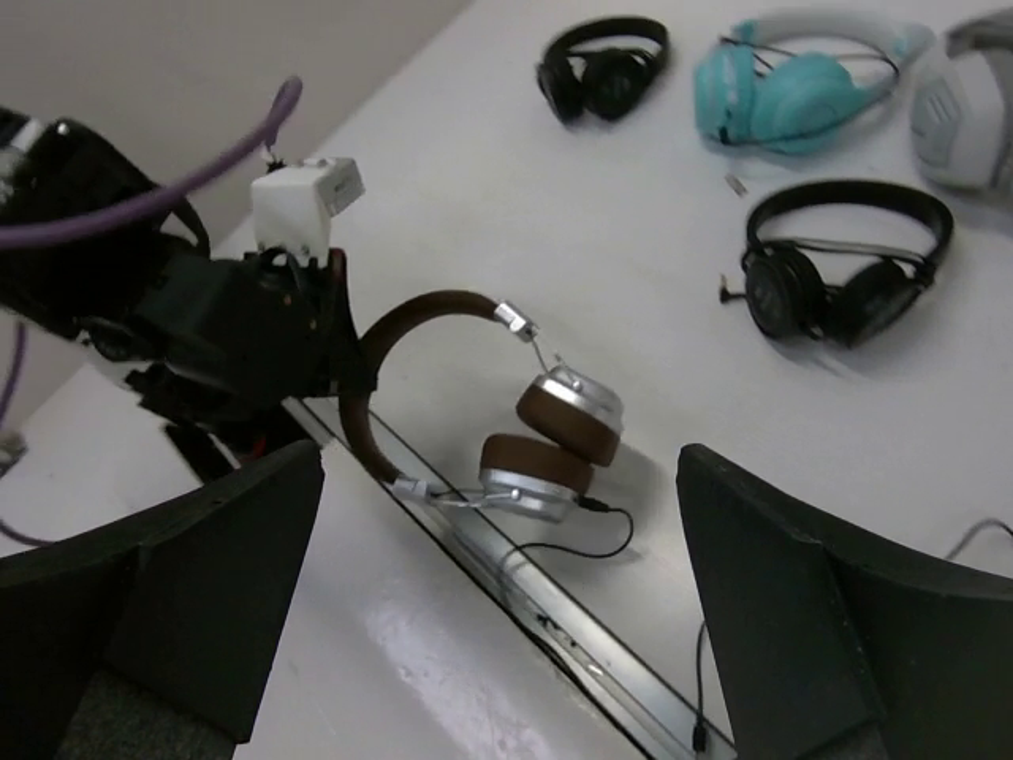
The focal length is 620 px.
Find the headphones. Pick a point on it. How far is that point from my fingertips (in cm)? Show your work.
Where the fingertips would meet: at (495, 455), depth ≈ 14.9 cm
Headphones: at (618, 78), depth ≈ 64.9 cm
Ahead = object depth - fingertip depth = 64.9 - 14.9 = 50.0 cm
Right of the fingertips ≈ 10.8 cm
Down from the fingertips ≈ -33.1 cm
Distance = √(ahead² + right² + down²) = √(50.0² + 10.8² + (-33.1)²) = 60.9 cm
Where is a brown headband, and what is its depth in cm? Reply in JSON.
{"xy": [437, 304], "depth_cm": 45.1}
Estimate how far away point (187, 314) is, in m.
0.27
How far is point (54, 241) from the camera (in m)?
0.25
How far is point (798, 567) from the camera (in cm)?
8.4
